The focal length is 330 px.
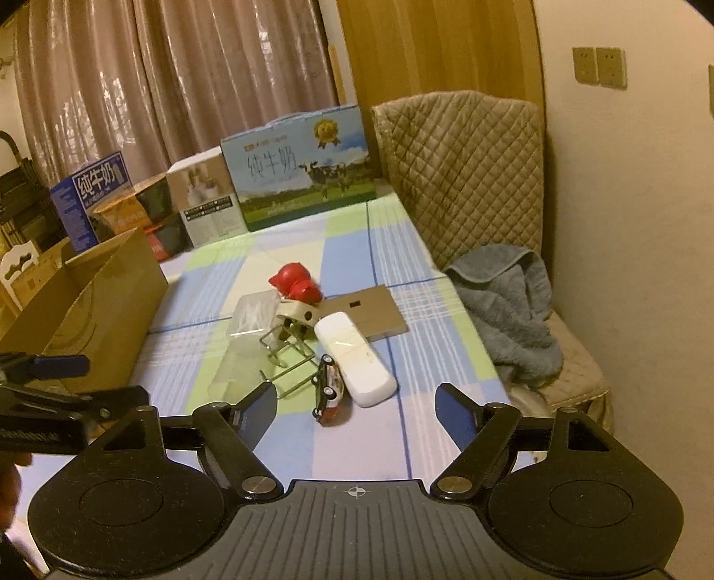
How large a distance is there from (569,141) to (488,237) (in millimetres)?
342

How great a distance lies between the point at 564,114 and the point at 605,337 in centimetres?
56.8

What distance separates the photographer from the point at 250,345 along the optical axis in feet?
1.194

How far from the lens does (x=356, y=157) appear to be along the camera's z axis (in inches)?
23.82

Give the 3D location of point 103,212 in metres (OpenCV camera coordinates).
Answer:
(-0.532, -0.204, 0.533)

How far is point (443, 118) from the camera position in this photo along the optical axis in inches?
25.56

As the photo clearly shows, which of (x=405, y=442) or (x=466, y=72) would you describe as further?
(x=466, y=72)

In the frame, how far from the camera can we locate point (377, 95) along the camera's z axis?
2.138 feet

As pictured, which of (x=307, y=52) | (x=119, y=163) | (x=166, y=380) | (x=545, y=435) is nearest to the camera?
(x=545, y=435)

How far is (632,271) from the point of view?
53.4 cm

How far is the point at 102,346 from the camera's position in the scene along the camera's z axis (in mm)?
322

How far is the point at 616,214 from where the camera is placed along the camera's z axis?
1.794 feet

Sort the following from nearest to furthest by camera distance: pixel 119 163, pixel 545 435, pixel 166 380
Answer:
pixel 545 435
pixel 166 380
pixel 119 163

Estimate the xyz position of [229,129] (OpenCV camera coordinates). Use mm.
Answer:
(-618, -875, 1380)

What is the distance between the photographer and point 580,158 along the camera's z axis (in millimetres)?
608

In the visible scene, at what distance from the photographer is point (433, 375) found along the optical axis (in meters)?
0.296

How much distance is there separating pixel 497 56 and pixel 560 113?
0.692ft

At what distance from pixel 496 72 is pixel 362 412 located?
82.6cm

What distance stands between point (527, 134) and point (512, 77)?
16.4 centimetres

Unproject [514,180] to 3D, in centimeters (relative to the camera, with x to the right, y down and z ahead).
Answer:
(39.2, -31.6, 71.7)

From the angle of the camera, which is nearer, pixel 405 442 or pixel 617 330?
pixel 405 442

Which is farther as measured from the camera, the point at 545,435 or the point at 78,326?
the point at 78,326

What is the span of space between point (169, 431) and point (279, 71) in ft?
5.246
